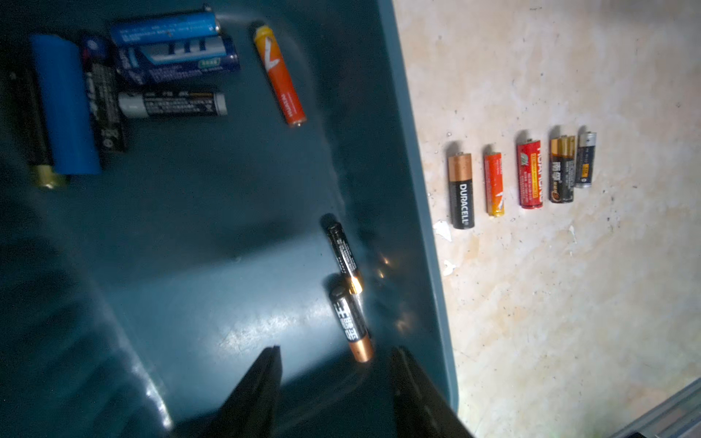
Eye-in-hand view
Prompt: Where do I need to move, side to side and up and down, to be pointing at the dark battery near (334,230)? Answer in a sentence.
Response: I'd say 0.4 cm to the left and 1.7 cm up.

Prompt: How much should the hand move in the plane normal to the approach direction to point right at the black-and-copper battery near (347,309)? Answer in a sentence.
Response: The in-plane displacement from the gripper axis to the black-and-copper battery near (347,309) amounts to 0.3 cm to the right and 2.7 cm down.

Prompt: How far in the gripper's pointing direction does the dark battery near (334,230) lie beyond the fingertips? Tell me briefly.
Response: 6.5 cm more.

